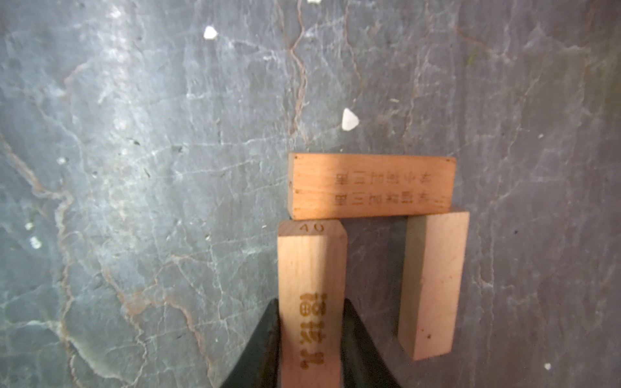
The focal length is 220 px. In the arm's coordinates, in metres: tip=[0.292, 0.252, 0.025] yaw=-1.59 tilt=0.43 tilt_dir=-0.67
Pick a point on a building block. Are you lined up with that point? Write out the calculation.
Building block: at (310, 265)
Where the gripper would land: (308, 314)
Gap right in the picture ≈ -0.004 m
Gap up in the picture ≈ 0.028 m
Picture right, in the arm's axes = (cos(yaw), sin(yaw)) = (cos(-1.59), sin(-1.59)) = (-0.019, -1.000)
Picture up, in the arm's axes = (-sin(yaw), cos(yaw)) = (1.000, -0.019)
Move = gap right × picture right + gap up × picture up = -0.004 × (-0.019, -1.000) + 0.028 × (1.000, -0.019) = (0.028, 0.003) m
Target = tip + move = (0.292, 0.252) + (0.028, 0.003) = (0.320, 0.255) m
Length of the move = √(0.028² + 0.003²) = 0.028 m
Lined up (within 0.02 m)? 0.028 ≥ 0.02, so no
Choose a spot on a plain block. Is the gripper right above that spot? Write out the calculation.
Plain block: at (431, 285)
Where the gripper would land: (308, 314)
Gap right in the picture ≈ 0.063 m
Gap up in the picture ≈ 0.004 m
Picture right, in the arm's axes = (cos(yaw), sin(yaw)) = (cos(-1.59), sin(-1.59)) = (-0.019, -1.000)
Picture up, in the arm's axes = (-sin(yaw), cos(yaw)) = (1.000, -0.019)
Move = gap right × picture right + gap up × picture up = 0.063 × (-0.019, -1.000) + 0.004 × (1.000, -0.019) = (0.003, -0.063) m
Target = tip + move = (0.292, 0.252) + (0.003, -0.063) = (0.295, 0.189) m
Length of the move = √(0.003² + (-0.063)²) = 0.063 m
Lined up (within 0.02 m)? 0.063 ≥ 0.02, so no
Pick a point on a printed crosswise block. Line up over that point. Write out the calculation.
Printed crosswise block: at (370, 185)
Where the gripper would land: (308, 314)
Gap right in the picture ≈ 0.026 m
Gap up in the picture ≈ 0.053 m
Picture right, in the arm's axes = (cos(yaw), sin(yaw)) = (cos(-1.59), sin(-1.59)) = (-0.019, -1.000)
Picture up, in the arm's axes = (-sin(yaw), cos(yaw)) = (1.000, -0.019)
Move = gap right × picture right + gap up × picture up = 0.026 × (-0.019, -1.000) + 0.053 × (1.000, -0.019) = (0.053, -0.027) m
Target = tip + move = (0.292, 0.252) + (0.053, -0.027) = (0.345, 0.225) m
Length of the move = √(0.053² + (-0.027)²) = 0.059 m
Lined up before moving (within 0.02 m)? 0.059 ≥ 0.02, so no
